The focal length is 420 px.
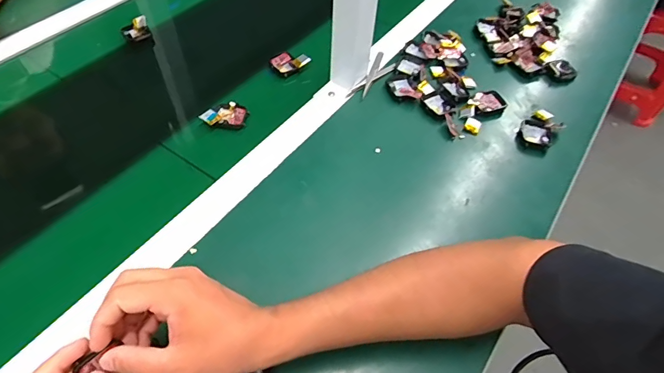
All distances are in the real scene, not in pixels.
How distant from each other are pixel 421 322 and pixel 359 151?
0.774 ft

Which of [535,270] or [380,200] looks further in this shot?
[380,200]

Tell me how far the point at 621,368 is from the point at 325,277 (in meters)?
0.251

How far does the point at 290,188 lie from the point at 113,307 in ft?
0.756

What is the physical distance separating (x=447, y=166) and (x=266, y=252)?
0.798 feet

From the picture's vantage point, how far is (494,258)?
0.345 meters

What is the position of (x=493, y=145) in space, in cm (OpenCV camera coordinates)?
(20.5, -5.2, 52.8)

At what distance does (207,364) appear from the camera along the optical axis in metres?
0.287

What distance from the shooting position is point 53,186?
957mm

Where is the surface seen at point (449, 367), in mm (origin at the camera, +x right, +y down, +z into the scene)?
(103, 159, 364)

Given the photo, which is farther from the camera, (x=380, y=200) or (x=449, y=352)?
(x=380, y=200)

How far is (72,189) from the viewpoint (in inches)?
38.14

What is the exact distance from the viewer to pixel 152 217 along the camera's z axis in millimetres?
468

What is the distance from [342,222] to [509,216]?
0.188 metres

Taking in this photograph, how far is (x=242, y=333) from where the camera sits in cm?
30.2

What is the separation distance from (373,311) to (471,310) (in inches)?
3.18

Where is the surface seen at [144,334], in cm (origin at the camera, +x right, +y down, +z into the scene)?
(-15.0, 11.9, 33.2)

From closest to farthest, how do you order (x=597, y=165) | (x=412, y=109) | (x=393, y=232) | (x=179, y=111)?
(x=393, y=232) → (x=412, y=109) → (x=179, y=111) → (x=597, y=165)

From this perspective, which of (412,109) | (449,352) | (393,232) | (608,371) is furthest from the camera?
(412,109)

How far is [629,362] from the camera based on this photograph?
0.871ft

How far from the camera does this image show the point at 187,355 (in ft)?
0.937

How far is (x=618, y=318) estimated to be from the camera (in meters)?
0.274

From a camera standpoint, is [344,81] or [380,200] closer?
[380,200]
